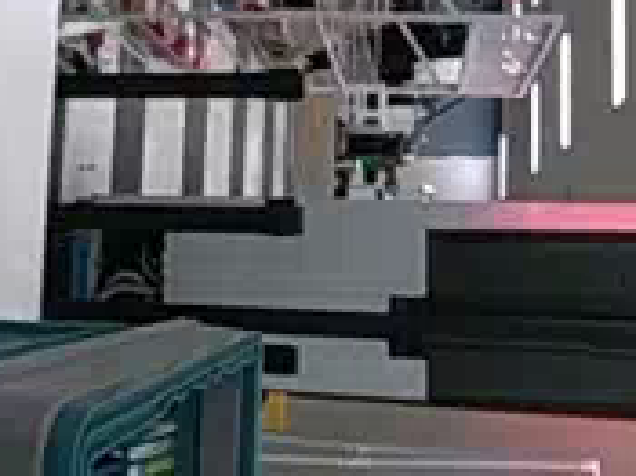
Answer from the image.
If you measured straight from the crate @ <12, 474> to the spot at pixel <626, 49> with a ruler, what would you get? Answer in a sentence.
A straight line from the crate @ <12, 474> to the spot at pixel <626, 49> would be 5.94 m long.
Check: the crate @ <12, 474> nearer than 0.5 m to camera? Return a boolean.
True
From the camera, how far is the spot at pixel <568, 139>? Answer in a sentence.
Relative to the camera, the spot at pixel <568, 139> sits at a depth of 6.12 m.
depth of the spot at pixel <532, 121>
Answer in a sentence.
Seen from the camera, the spot at pixel <532, 121> lies at a depth of 6.16 m.
